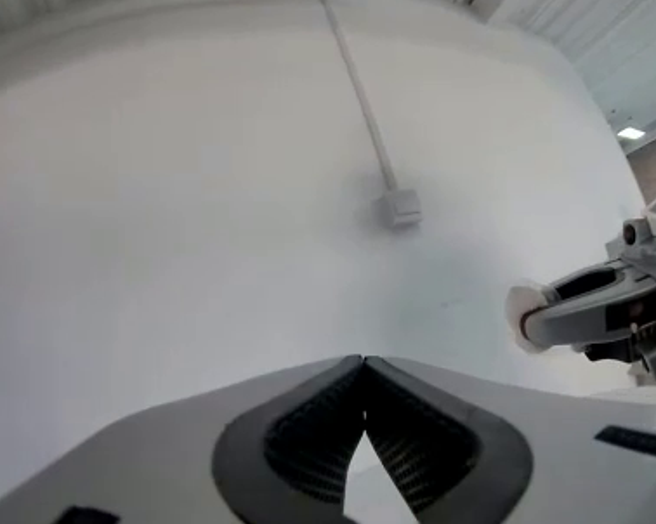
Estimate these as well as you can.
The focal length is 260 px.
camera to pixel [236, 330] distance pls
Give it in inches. Looks like 21 in.
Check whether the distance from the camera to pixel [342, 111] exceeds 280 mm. yes
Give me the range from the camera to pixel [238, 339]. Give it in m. 0.53 m.
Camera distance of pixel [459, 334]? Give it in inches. Around 24 in.
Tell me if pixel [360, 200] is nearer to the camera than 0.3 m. no
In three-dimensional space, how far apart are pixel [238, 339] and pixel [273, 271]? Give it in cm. Just about 16 cm.
